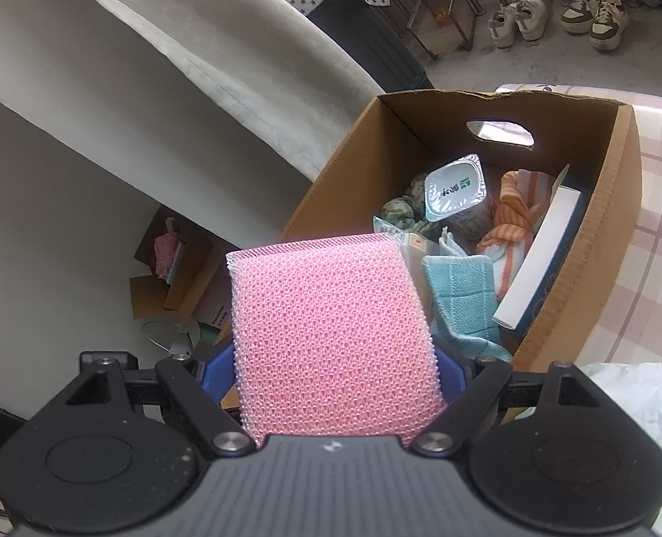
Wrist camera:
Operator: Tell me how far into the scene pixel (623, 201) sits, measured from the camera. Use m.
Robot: 0.178
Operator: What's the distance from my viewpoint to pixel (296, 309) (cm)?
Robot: 11.2
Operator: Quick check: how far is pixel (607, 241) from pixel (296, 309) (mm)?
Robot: 205
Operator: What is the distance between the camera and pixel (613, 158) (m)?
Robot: 0.160
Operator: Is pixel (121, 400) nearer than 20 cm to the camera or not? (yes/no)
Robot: yes
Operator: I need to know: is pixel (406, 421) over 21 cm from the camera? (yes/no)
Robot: no
